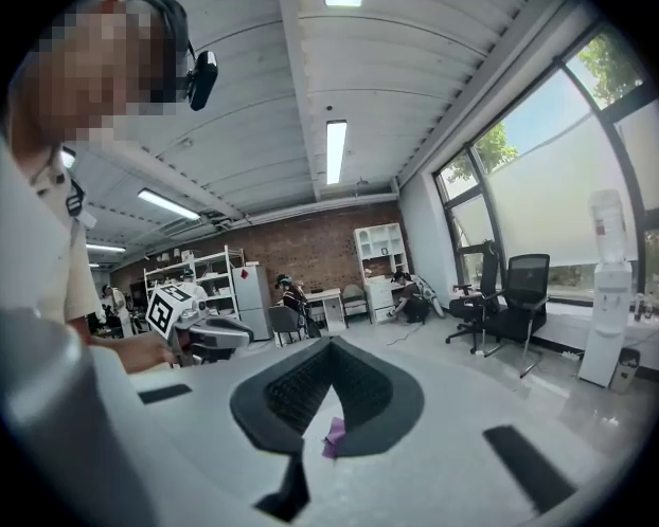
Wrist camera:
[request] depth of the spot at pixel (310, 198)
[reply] 3605 millimetres from the camera.
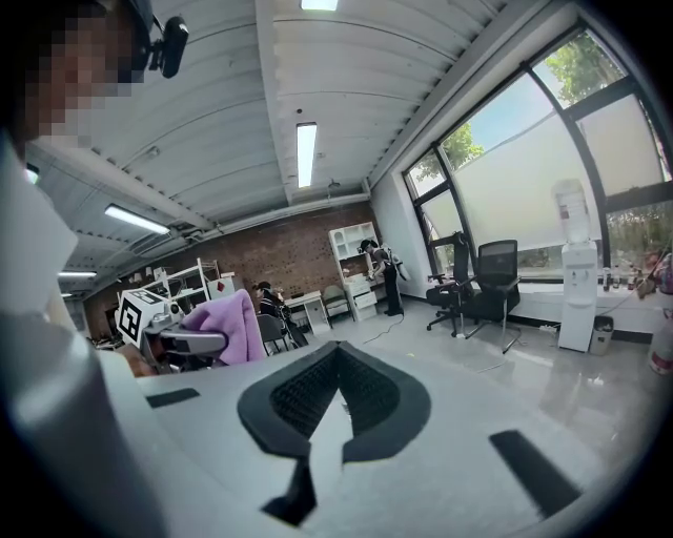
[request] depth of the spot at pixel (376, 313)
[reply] 3095 millimetres from the camera.
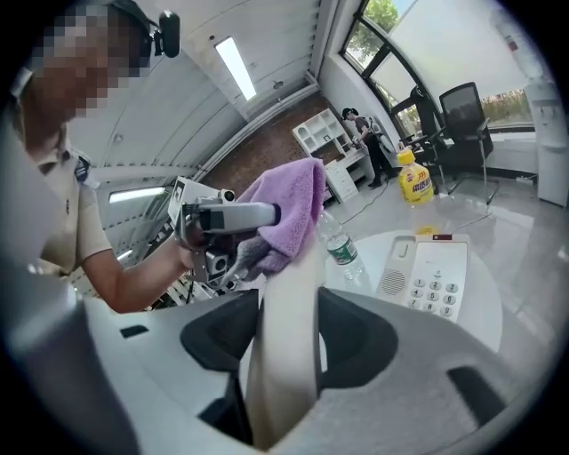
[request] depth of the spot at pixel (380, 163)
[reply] 2237 millimetres from the camera.
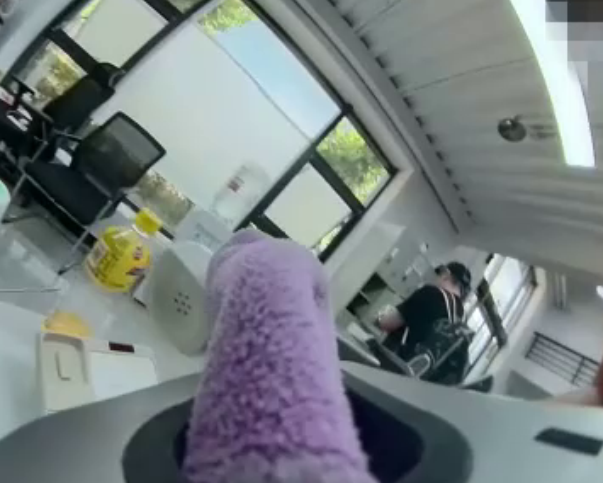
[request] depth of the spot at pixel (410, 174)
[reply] 2706 millimetres from the camera.
